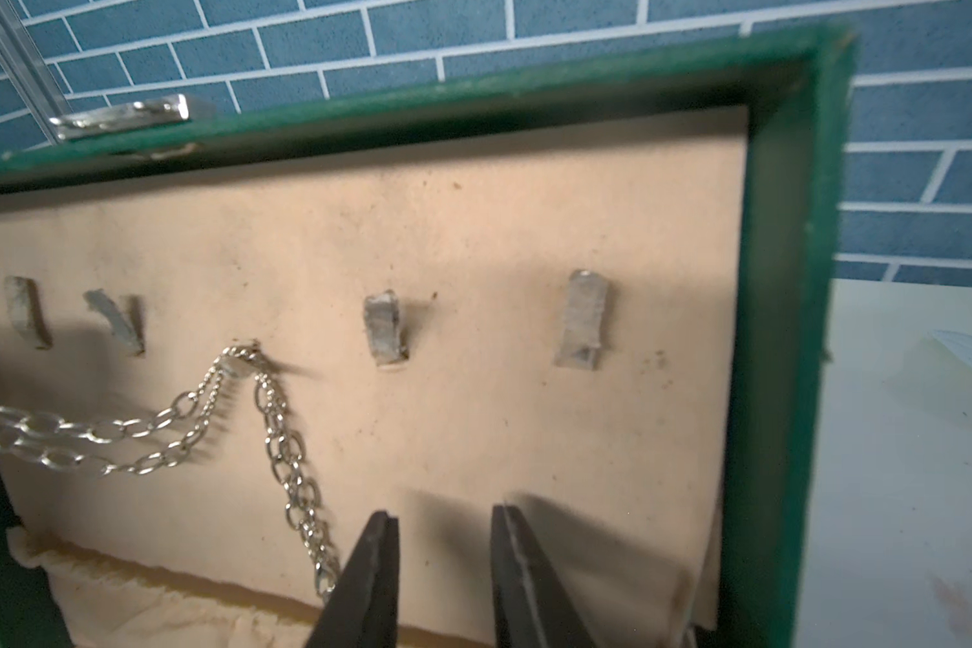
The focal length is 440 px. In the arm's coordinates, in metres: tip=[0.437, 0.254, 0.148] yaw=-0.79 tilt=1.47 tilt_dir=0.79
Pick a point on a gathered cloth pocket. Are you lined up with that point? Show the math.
Gathered cloth pocket: at (142, 579)
Where the gripper would land if it went straight down: (452, 584)
Gap right in the image: about -0.107 m
Gap up in the image: about 0.019 m
Image right, in the arm's axes = (cos(yaw), sin(yaw)) = (cos(-0.79), sin(-0.79)) = (0.704, -0.710)
Image up, in the arm's axes = (-sin(yaw), cos(yaw)) = (0.710, 0.704)
Move = gap right * image right + gap up * image up = -0.107 * (0.704, -0.710) + 0.019 * (0.710, 0.704) = (-0.062, 0.089) m
Target = tip + move = (0.437, 0.254) + (-0.062, 0.089) = (0.375, 0.343) m
Distance to move = sqrt((-0.062)^2 + 0.089^2) = 0.108 m
Lined up (within 0.02 m)? 0.108 >= 0.02, so no
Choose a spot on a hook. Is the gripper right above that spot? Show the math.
Hook: at (243, 356)
Where the gripper would land if it went straight down: (452, 584)
Gap right in the image: about -0.047 m
Gap up in the image: about 0.032 m
Image right, in the arm's axes = (cos(yaw), sin(yaw)) = (cos(-0.79), sin(-0.79)) = (0.704, -0.710)
Image up, in the arm's axes = (-sin(yaw), cos(yaw)) = (0.710, 0.704)
Move = gap right * image right + gap up * image up = -0.047 * (0.704, -0.710) + 0.032 * (0.710, 0.704) = (-0.010, 0.056) m
Target = tip + move = (0.437, 0.254) + (-0.010, 0.056) = (0.427, 0.310) m
Distance to move = sqrt((-0.010)^2 + 0.056^2) = 0.057 m
Lined up (within 0.02 m)? 0.057 >= 0.02, so no
